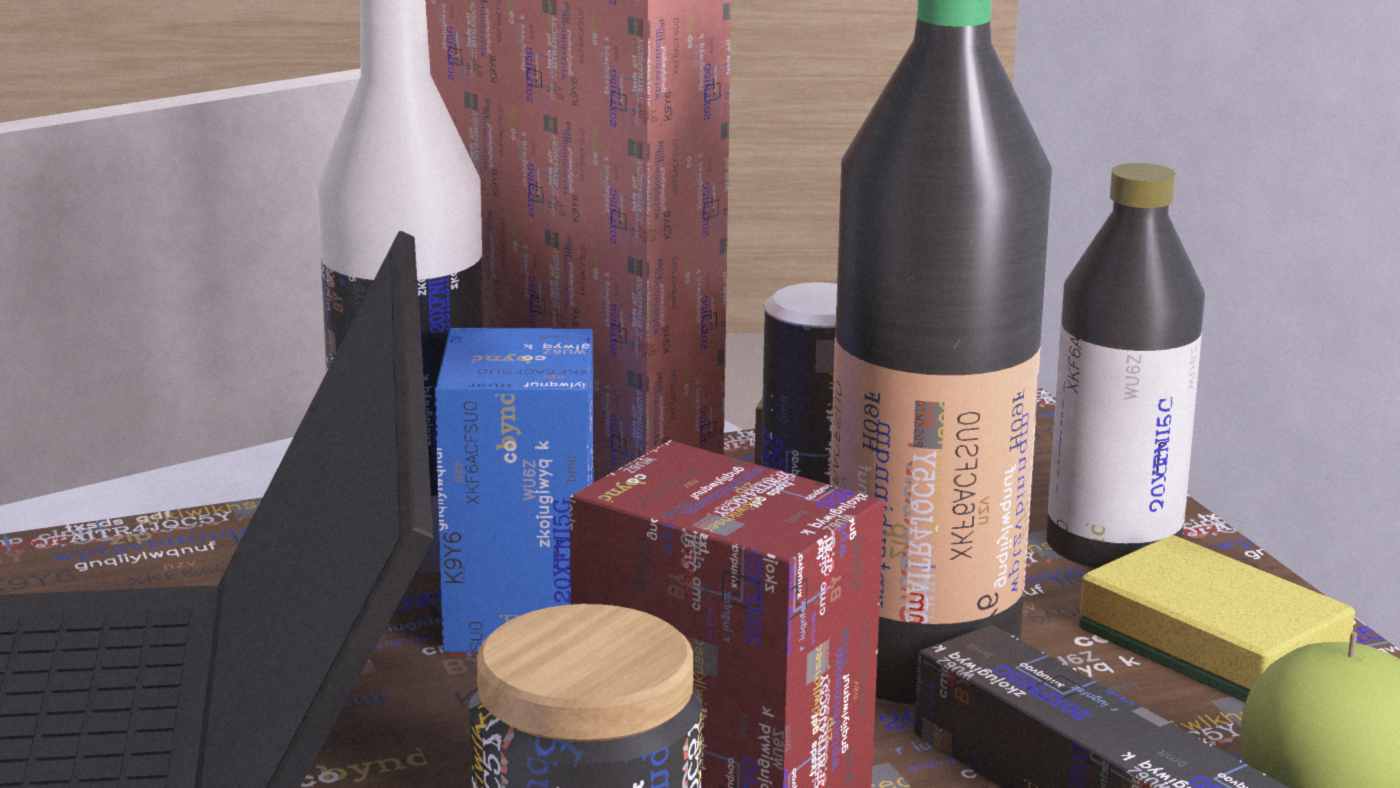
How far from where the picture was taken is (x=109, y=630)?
112.2 centimetres

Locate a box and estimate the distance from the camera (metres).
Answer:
(509, 472), 1.100 metres

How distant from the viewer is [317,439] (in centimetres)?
107.7

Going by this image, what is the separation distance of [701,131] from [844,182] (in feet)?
0.42

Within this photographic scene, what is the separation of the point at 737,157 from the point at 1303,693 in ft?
8.87

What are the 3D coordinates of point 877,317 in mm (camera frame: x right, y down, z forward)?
(74, -32, 1037)

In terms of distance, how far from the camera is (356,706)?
3.564 ft

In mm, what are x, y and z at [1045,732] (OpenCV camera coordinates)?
(138, 135, 998)

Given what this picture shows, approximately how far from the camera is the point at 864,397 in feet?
3.46

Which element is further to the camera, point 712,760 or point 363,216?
point 363,216

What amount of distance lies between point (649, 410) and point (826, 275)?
254.2 centimetres

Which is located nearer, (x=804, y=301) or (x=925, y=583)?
(x=925, y=583)

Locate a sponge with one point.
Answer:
(1206,613)

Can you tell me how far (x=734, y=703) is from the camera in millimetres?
898

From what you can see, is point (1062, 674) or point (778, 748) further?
point (1062, 674)

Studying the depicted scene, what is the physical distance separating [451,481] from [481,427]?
2.9 cm

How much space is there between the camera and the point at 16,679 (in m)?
1.08

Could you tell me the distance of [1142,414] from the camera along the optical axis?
118.9cm

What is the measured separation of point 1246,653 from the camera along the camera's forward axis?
42.92 inches
